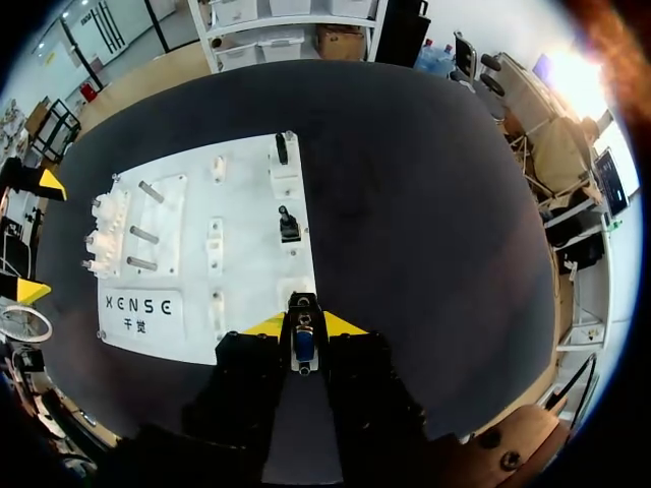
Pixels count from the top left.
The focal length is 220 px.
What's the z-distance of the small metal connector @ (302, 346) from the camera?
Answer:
9.0 centimetres
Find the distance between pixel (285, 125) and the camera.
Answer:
25.2 centimetres
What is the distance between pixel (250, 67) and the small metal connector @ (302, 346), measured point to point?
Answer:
44.6 centimetres
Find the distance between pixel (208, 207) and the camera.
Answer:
21.2 centimetres
